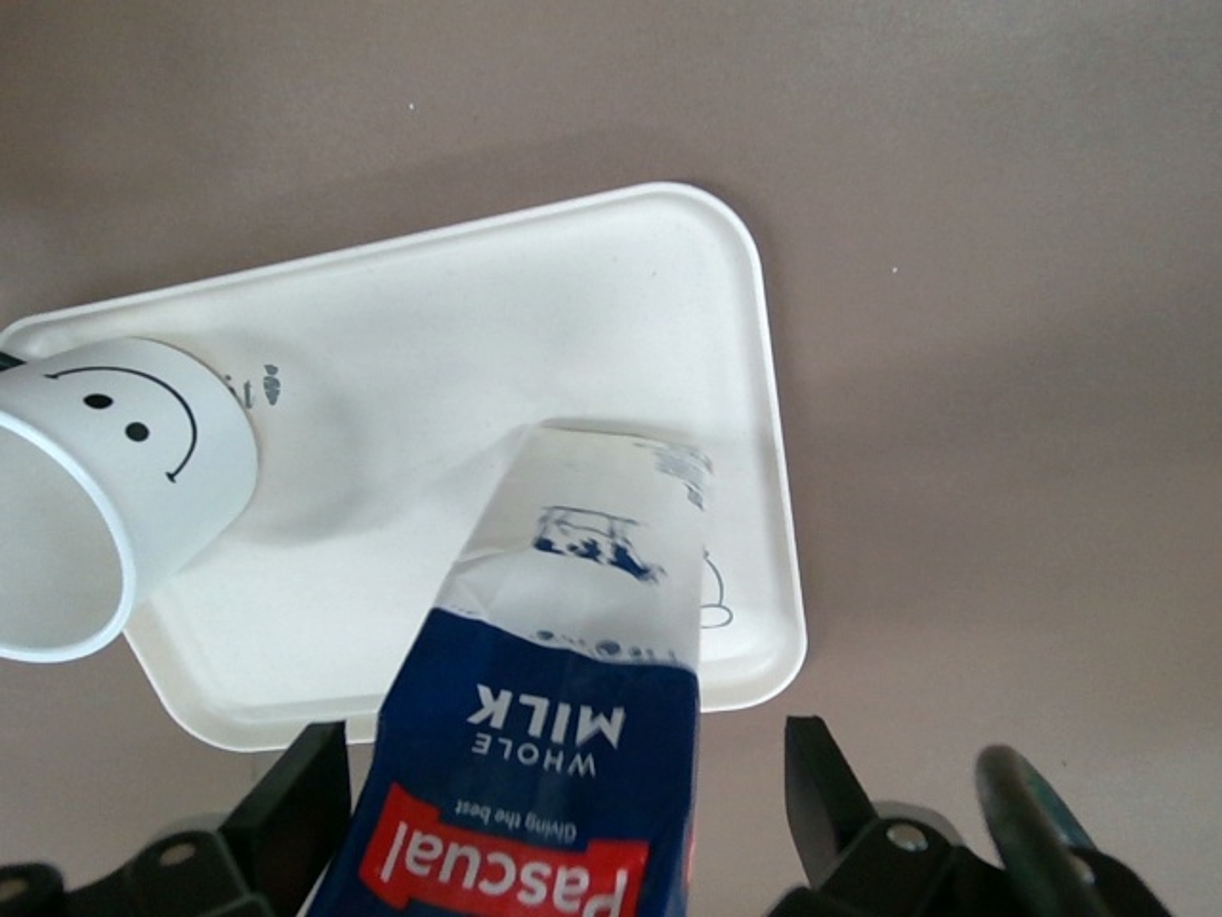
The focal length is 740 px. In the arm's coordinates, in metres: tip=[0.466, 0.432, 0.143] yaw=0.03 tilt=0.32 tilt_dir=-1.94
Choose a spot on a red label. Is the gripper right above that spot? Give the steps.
Red label: pixel (461, 870)
Where the gripper would land: (630, 468)
Gap right in the image ≈ -0.011 m
Gap up in the image ≈ 0.006 m, after correcting for the viewing angle (in raw pixels, the point is below the landing spot)
Image right, in the arm's axes = (cos(yaw), sin(yaw)) = (cos(0.03), sin(0.03)) = (1.000, 0.030)
Image up, in the arm's axes = (-sin(yaw), cos(yaw)) = (-0.030, 1.000)
Move = gap right × image right + gap up × image up = -0.011 × (1.000, 0.030) + 0.006 × (-0.030, 1.000) = (-0.011, 0.006) m
Goal = tip + move = (0.466, 0.432) + (-0.011, 0.006) = (0.455, 0.438) m
Length of the move = √((-0.011)² + 0.006²) = 0.013 m
Lined up (within 0.02 m)? 0.013 < 0.02, so yes
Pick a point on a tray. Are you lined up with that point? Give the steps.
Tray: pixel (392, 363)
Where the gripper would land: (630, 468)
Gap right in the image ≈ -0.090 m
Gap up in the image ≈ 0.043 m
Image right, in the arm's axes = (cos(yaw), sin(yaw)) = (cos(0.03), sin(0.03)) = (1.000, 0.030)
Image up, in the arm's axes = (-sin(yaw), cos(yaw)) = (-0.030, 1.000)
Move = gap right × image right + gap up × image up = -0.090 × (1.000, 0.030) + 0.043 × (-0.030, 1.000) = (-0.091, 0.040) m
Goal = tip + move = (0.466, 0.432) + (-0.091, 0.040) = (0.375, 0.472) m
Length of the move = √((-0.091)² + 0.040²) = 0.099 m
Lined up (within 0.02 m)? 0.099 ≥ 0.02, so no
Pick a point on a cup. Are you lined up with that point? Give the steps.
Cup: pixel (128, 463)
Where the gripper would land: (630, 468)
Gap right in the image ≈ -0.153 m
Gap up in the image ≈ 0.029 m
Image right, in the arm's axes = (cos(yaw), sin(yaw)) = (cos(0.03), sin(0.03)) = (1.000, 0.030)
Image up, in the arm's axes = (-sin(yaw), cos(yaw)) = (-0.030, 1.000)
Move = gap right × image right + gap up × image up = -0.153 × (1.000, 0.030) + 0.029 × (-0.030, 1.000) = (-0.154, 0.024) m
Goal = tip + move = (0.466, 0.432) + (-0.154, 0.024) = (0.312, 0.456) m
Length of the move = √((-0.154)² + 0.024²) = 0.156 m
Lined up (within 0.02 m)? 0.156 ≥ 0.02, so no
